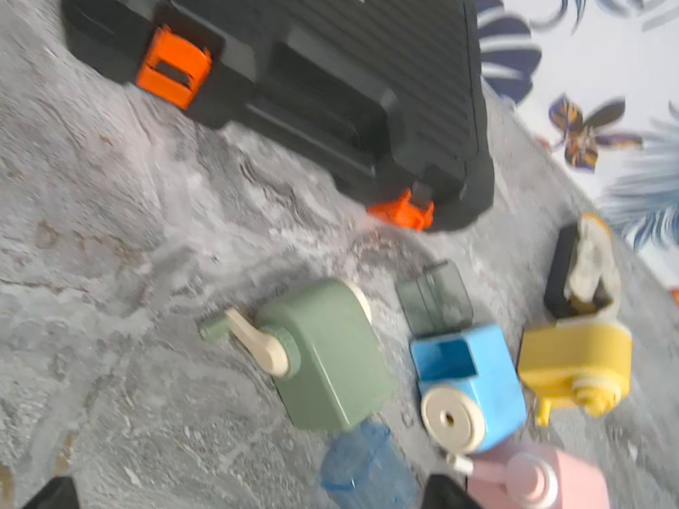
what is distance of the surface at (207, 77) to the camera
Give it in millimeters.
277 mm
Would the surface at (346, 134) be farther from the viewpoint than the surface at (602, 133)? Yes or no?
no
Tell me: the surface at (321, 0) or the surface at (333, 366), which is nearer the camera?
the surface at (333, 366)
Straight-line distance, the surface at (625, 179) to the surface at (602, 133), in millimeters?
88 mm
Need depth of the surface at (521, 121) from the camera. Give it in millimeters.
740 mm
